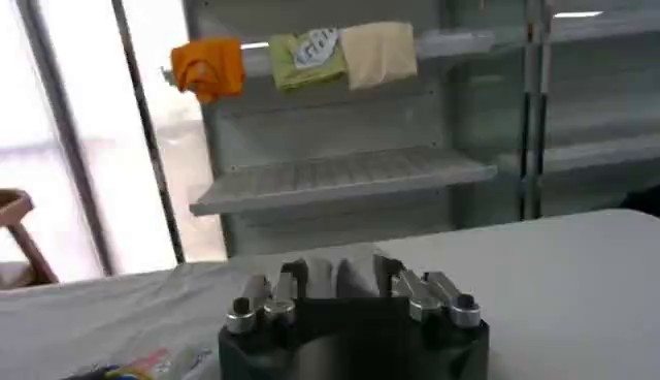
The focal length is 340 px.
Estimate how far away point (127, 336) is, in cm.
32.3
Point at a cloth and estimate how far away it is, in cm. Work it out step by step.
Position in the image: (378, 42)
Edges: (345, 59), (413, 48)
Size in the image = sqrt((413 - 345)^2 + (59 - 48)^2) = 69 px
Real size ≈ 18.6 cm
Depth = focal length * real size / size in the image = 340 * 18.6 / 69 = 91.7 cm
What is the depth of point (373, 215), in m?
1.384
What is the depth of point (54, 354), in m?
0.308
